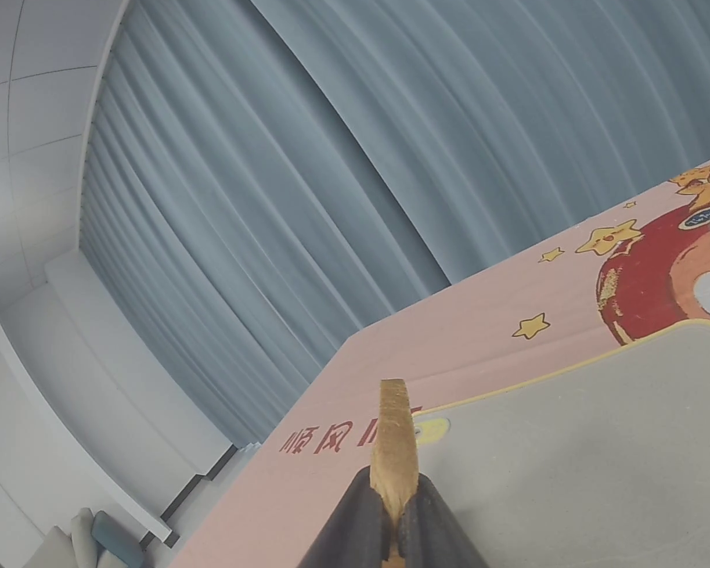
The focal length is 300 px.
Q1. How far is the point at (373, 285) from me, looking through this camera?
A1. Approx. 1157 mm

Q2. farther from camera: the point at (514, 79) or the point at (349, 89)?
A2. The point at (349, 89)

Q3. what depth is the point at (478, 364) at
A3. Approx. 258 mm

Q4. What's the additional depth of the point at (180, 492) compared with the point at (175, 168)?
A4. Approx. 1107 mm

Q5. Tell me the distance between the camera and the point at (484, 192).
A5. Approx. 850 mm

